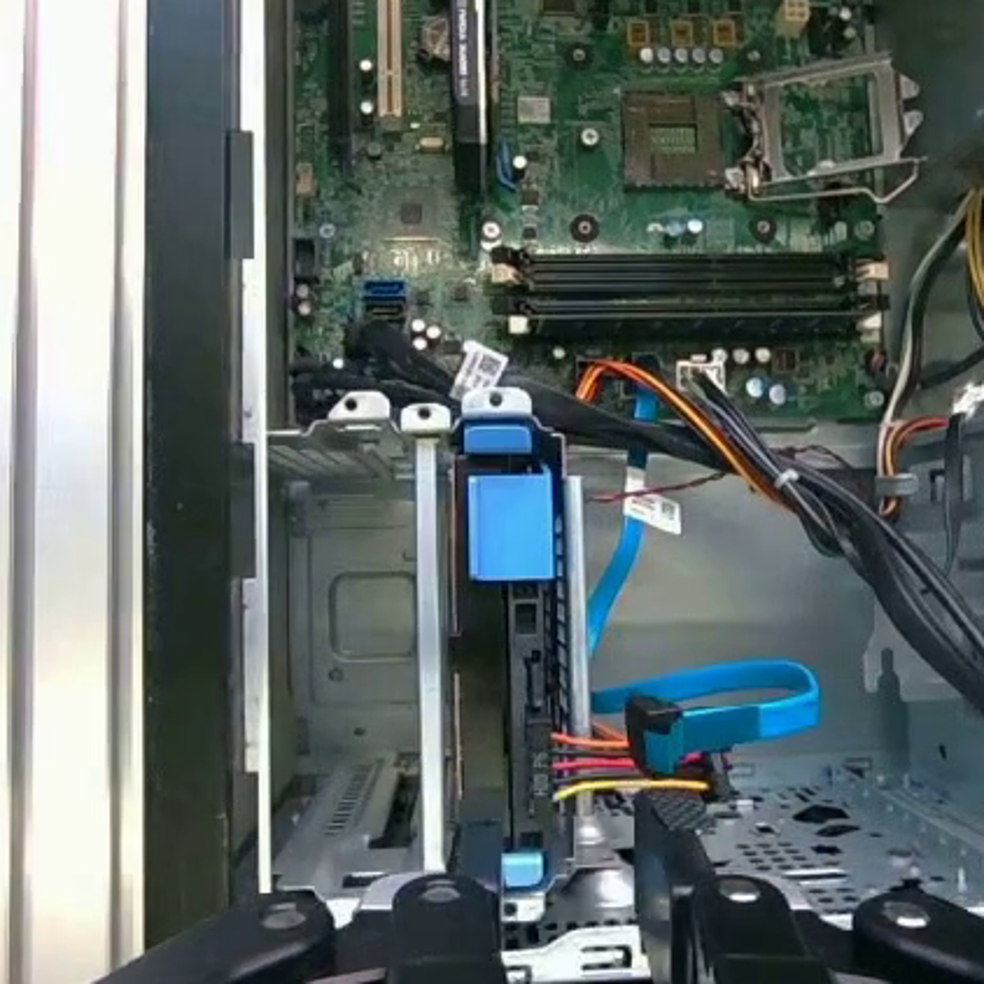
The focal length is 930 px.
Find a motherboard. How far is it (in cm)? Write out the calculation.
Location: (595, 136)
Opposite edges: (297, 165), (896, 165)
Size in pixels = 896 - 297 = 599 px
Physical size ≈ 24.1 cm
Depth = focal length * physical size / size in pixels = 930 * 24.1 / 599 = 37.4 cm
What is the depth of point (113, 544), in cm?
37.9
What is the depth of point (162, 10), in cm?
21.9
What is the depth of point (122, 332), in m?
0.388
